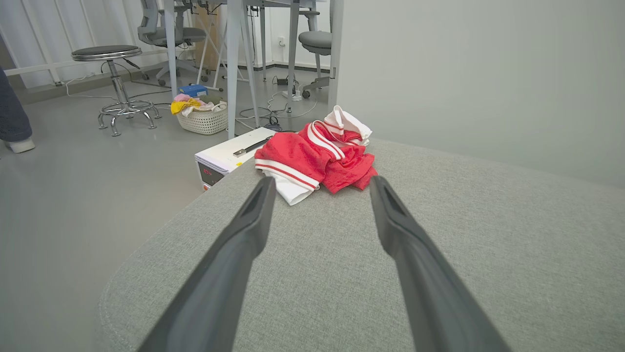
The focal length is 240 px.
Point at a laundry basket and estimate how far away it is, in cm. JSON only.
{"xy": [205, 122], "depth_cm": 130.4}
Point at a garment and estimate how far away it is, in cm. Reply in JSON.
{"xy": [313, 157], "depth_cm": 34.0}
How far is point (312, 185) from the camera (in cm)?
33.0
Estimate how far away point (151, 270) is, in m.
0.258
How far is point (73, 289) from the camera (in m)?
0.605
